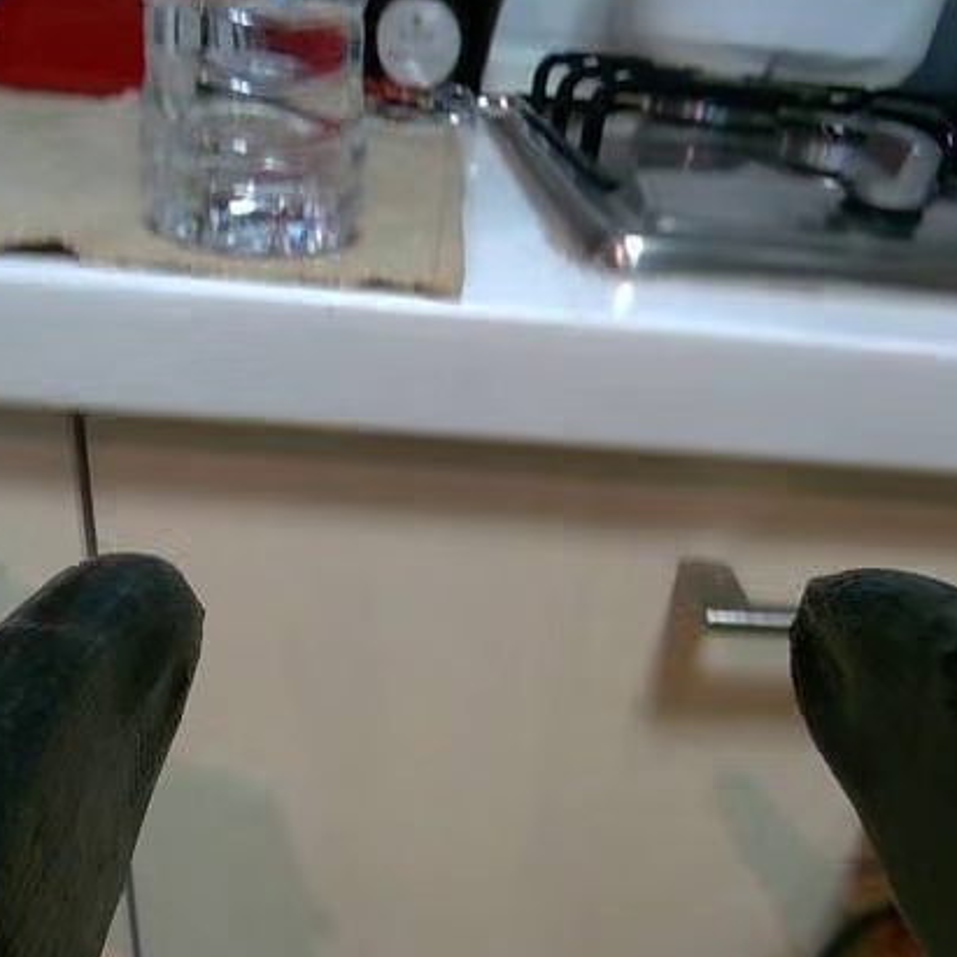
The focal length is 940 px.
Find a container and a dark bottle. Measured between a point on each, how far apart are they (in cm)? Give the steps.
Container: at (252, 50), depth ≈ 23.3 cm
Dark bottle: at (431, 17), depth ≈ 60.6 cm
Difference across the image ≈ 21.3 cm
Depth difference = 60.6 − 23.3 = 37.3 cm
Distance = √(difference across the image² + depth difference²) = √(21.3² + 37.3²) = 43.0 cm
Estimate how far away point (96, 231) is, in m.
0.259
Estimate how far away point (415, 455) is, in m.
0.267
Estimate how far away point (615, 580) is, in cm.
29.1
